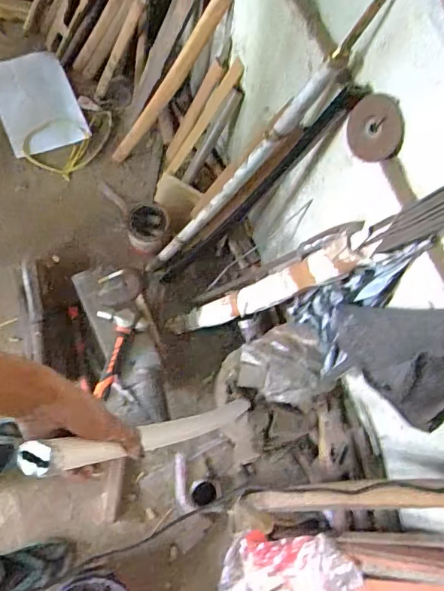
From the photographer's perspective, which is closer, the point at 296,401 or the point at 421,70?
the point at 421,70

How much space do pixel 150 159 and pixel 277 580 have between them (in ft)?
3.858

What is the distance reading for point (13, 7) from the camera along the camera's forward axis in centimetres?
144.0

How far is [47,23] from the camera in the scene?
57.23 inches

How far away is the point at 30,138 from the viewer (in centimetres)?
132.1

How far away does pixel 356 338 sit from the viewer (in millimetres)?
804

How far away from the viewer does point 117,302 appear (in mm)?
1118

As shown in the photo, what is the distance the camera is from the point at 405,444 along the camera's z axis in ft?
3.022

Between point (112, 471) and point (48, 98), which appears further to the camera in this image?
point (48, 98)

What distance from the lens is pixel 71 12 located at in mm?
1374

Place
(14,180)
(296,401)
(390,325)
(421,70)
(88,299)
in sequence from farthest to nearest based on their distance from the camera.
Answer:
(14,180) > (88,299) > (296,401) > (390,325) > (421,70)

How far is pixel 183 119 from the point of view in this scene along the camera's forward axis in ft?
4.380

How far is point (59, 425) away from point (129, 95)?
123.5 centimetres

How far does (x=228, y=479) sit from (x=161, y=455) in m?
0.177

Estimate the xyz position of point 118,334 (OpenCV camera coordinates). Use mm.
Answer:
(-243, 91, 1079)

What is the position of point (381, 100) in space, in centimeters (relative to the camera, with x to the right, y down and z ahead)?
(24.5, -30.0, 70.5)

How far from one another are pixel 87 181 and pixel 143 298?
0.396 metres

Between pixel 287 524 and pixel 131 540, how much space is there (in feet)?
1.241

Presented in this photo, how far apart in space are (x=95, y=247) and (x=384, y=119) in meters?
0.834

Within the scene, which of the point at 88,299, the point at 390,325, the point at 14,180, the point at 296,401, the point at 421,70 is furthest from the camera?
the point at 14,180

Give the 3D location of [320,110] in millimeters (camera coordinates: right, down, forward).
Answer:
(167, -315, 784)

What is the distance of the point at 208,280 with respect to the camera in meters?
1.313
